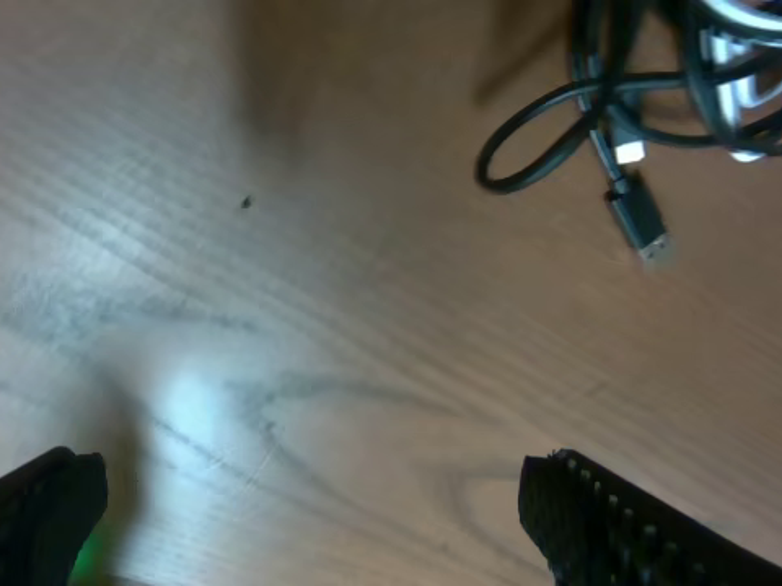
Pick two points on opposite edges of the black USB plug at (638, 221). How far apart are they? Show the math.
Physical size: about 1.6 cm
Endpoints: (623, 230), (659, 210)
Size in the image = sqrt((659 - 623)^2 + (230 - 210)^2) = 41 px
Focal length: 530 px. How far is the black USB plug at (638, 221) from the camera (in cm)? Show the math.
Depth = focal length * physical size / size in the image = 530 * 1.6 / 41 = 20.7 cm
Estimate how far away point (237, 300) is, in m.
0.215
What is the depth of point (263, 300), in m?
0.216
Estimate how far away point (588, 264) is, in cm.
22.5
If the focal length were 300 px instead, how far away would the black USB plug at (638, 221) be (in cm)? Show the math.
Depth = focal length * physical size / size in the image = 300 * 1.6 / 41 = 11.7 cm
